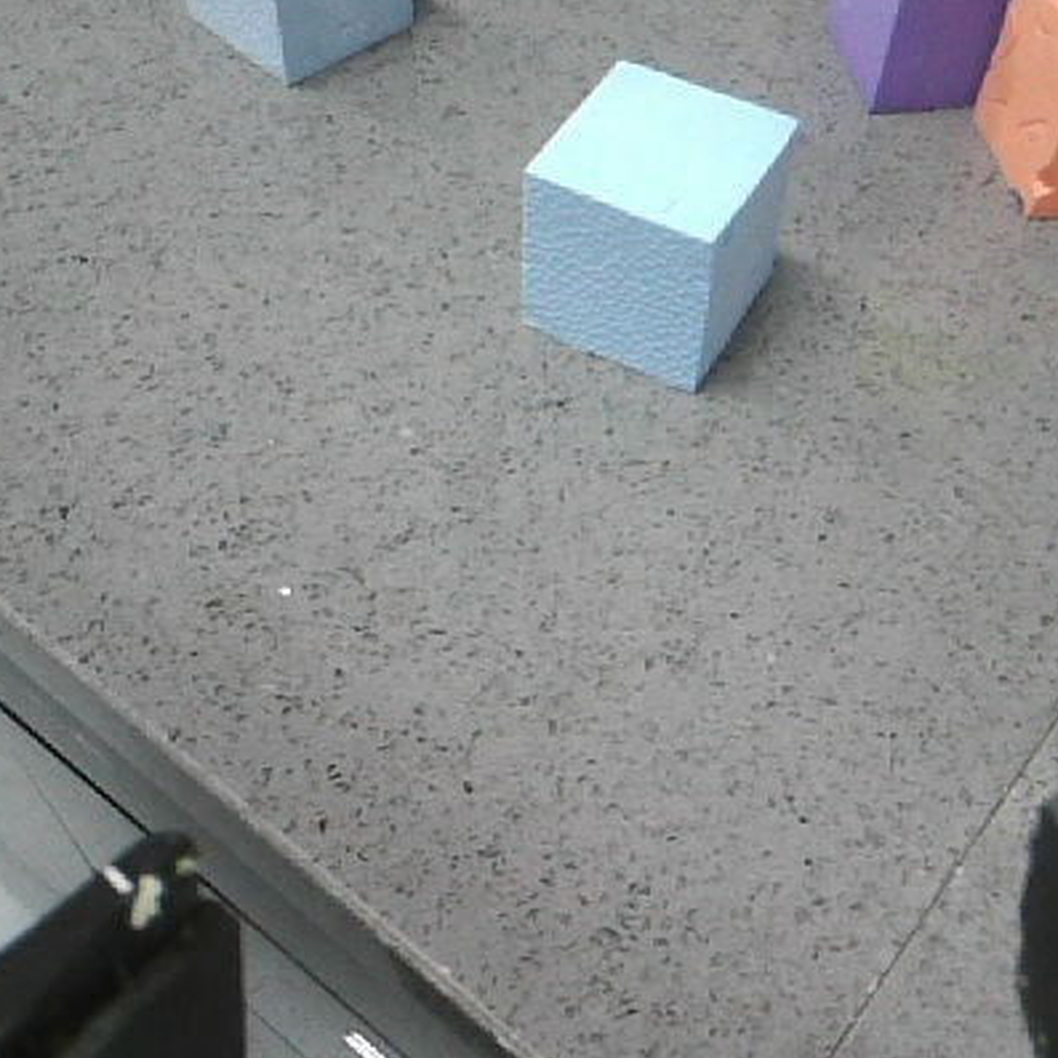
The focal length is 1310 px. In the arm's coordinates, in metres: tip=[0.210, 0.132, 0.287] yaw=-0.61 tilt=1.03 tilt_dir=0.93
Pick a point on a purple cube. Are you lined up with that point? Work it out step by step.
Purple cube: pixel (912, 14)
Where the gripper would land, going straight down: below the image
Error right in the image ≈ 0.111 m
Error up in the image ≈ 0.382 m
Image right, in the arm's axes = (cos(yaw), sin(yaw)) = (cos(-0.61), sin(-0.61)) = (0.820, -0.573)
Image up, in the arm's axes = (-sin(yaw), cos(yaw)) = (0.573, 0.820)
Move = error right * image right + error up * image up = 0.111 * (0.820, -0.573) + 0.382 * (0.573, 0.820) = (0.310, 0.250) m
Target = tip + move = (0.210, 0.132) + (0.310, 0.250) = (0.520, 0.382) m
Length of the move = sqrt(0.310^2 + 0.250^2) = 0.398 m
Lined up (within 0.02 m)? 0.398 >= 0.02, so no
